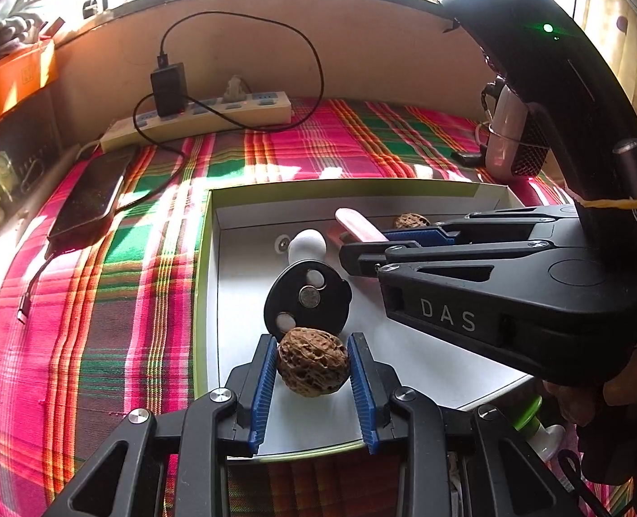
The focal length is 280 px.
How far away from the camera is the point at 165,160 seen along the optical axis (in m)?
0.253

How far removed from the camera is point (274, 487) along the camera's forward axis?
8.9 centimetres

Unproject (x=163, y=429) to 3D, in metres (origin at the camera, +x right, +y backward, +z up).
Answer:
(-0.046, -0.062, -0.051)

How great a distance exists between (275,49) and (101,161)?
29.3 cm

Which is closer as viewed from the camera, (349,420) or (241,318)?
(349,420)

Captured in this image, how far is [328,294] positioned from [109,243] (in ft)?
0.570

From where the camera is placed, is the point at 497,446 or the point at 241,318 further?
the point at 241,318

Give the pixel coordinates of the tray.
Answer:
(210,280)

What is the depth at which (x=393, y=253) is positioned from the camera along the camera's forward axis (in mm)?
110

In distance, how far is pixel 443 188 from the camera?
19.1 centimetres

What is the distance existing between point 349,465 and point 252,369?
0.066 metres

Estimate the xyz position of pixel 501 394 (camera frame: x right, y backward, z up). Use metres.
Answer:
(0.079, -0.089, -0.057)

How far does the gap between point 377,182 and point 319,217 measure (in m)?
0.046

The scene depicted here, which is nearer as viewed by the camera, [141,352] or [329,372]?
[329,372]

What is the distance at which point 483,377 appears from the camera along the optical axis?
12.7 centimetres

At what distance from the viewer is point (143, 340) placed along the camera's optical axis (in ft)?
0.422

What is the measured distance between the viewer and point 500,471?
0.041 meters

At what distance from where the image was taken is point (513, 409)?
113mm
